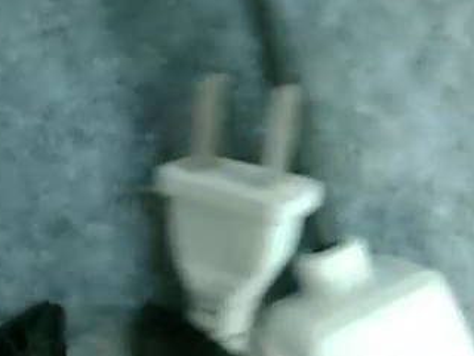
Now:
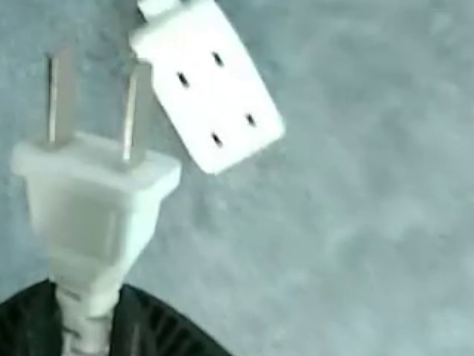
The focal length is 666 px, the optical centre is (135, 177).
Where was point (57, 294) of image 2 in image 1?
on the gripper
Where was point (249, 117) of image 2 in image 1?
moved
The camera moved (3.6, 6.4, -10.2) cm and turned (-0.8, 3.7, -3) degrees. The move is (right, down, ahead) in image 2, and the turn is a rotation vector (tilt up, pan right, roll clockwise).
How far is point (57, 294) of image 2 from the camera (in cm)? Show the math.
Same point in image 1: it moves with the camera, so can't triangulate
Depth by eye: about 12.5 cm
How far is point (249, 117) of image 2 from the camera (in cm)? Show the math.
Same point in image 1: it moved, so can't triangulate
Depth by eye: about 20.4 cm
